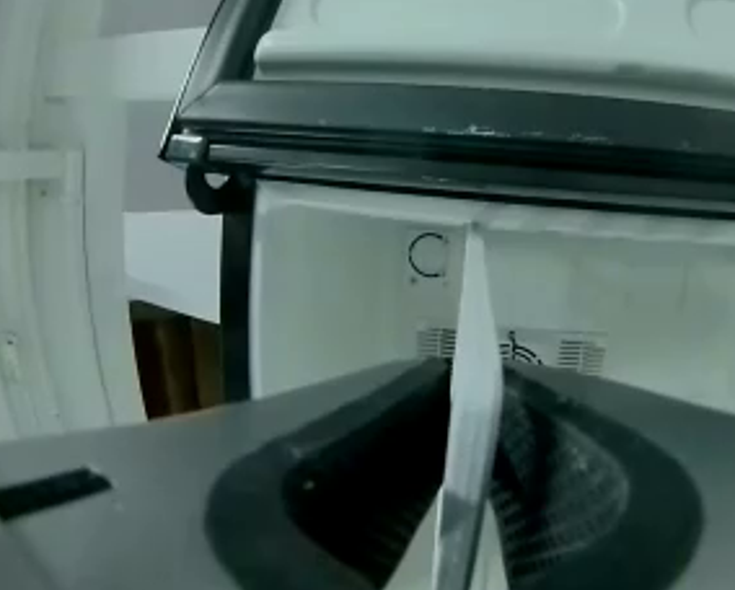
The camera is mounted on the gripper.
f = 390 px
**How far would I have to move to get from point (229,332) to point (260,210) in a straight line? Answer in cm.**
7.5

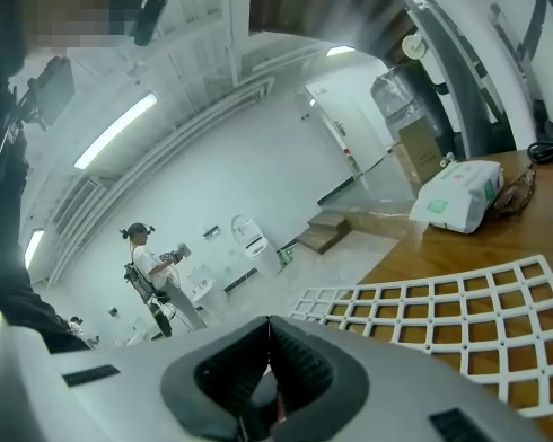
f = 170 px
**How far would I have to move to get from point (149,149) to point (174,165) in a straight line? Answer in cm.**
54.5

